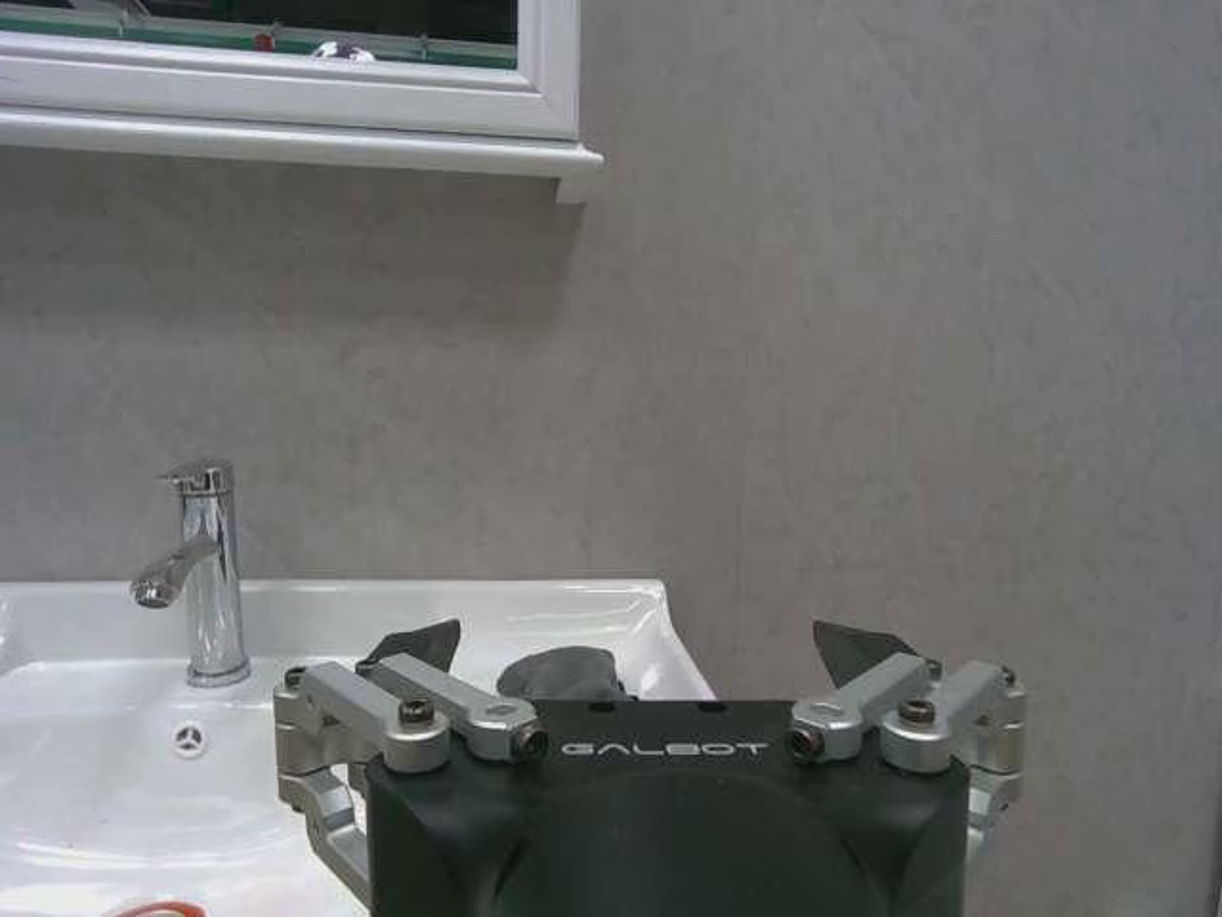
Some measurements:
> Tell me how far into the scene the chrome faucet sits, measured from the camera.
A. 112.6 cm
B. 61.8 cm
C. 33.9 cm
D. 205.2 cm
B.
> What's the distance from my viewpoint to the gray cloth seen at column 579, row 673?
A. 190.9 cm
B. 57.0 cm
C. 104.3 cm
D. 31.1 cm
B.
